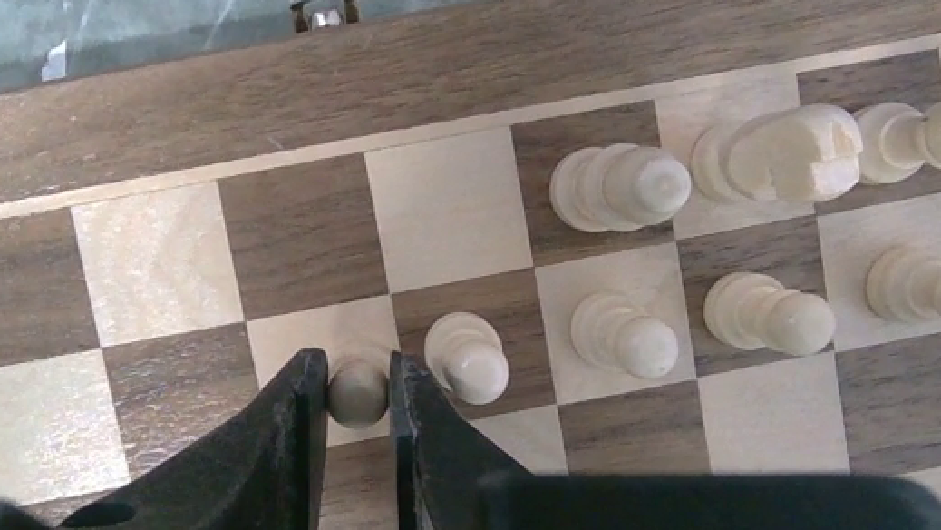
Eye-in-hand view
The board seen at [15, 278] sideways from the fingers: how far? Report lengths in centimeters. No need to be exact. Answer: 7 centimeters to the left
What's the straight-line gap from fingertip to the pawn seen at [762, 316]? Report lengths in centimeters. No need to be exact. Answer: 8 centimeters
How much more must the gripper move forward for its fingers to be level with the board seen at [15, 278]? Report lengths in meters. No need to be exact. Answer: 0.02 meters
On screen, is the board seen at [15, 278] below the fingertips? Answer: no
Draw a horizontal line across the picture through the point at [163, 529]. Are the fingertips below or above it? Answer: above
